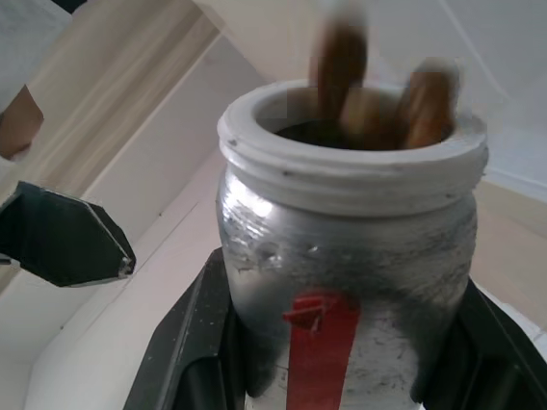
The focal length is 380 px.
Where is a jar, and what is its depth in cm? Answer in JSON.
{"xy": [350, 244], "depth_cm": 5.3}
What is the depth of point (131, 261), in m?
0.127
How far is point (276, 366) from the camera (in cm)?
6.5
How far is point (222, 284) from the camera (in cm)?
7.1
